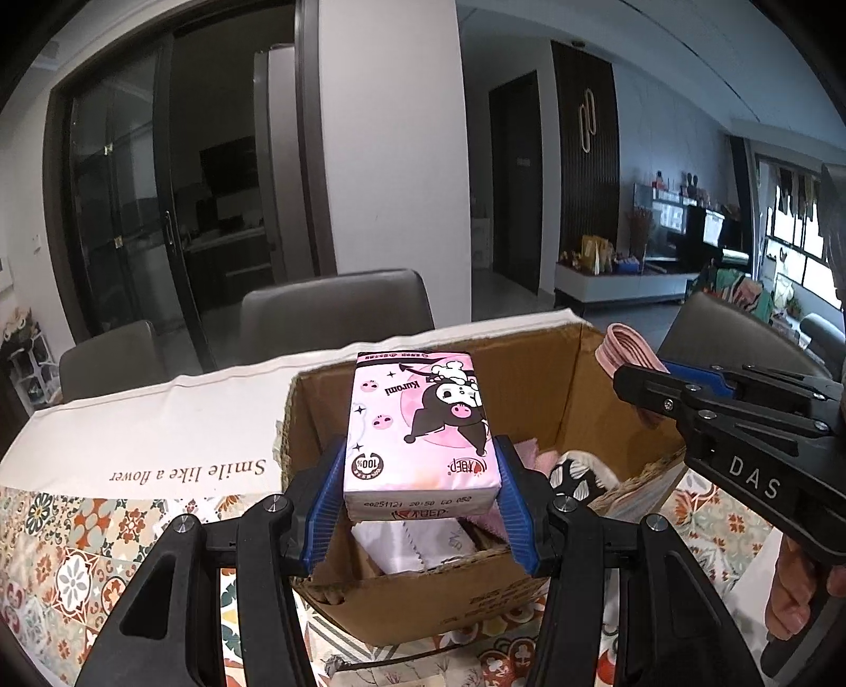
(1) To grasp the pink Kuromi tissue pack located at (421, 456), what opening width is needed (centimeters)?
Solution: 4.8 centimeters
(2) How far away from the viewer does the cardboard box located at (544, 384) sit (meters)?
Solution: 0.264 meters
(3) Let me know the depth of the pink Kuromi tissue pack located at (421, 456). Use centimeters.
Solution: 9.8 centimeters
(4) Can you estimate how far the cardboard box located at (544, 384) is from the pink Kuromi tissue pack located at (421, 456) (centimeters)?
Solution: 19.7 centimeters
